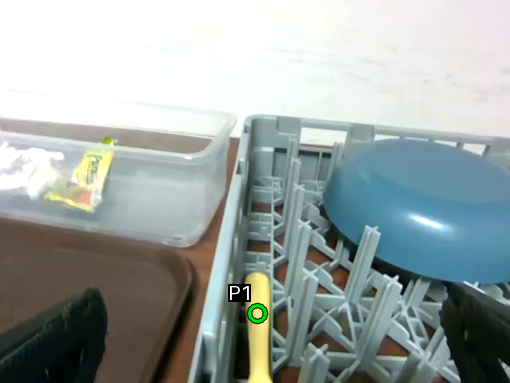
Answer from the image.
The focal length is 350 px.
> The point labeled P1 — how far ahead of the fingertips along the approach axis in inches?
5.2 in
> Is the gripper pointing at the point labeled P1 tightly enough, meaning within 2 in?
no
